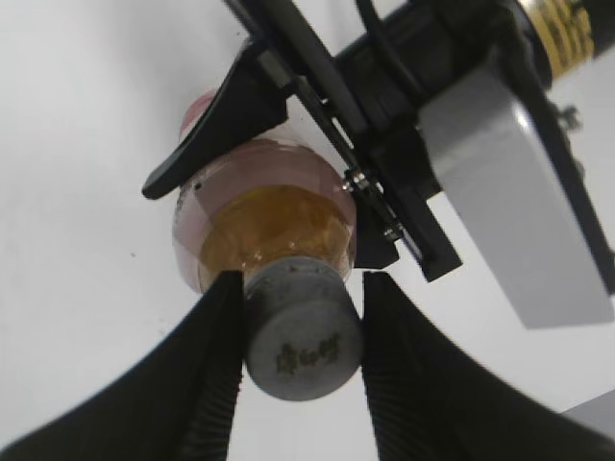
How far are you from the grey cap at column 303, row 336? Measure from the fingertips.
approximately 1.7 centimeters
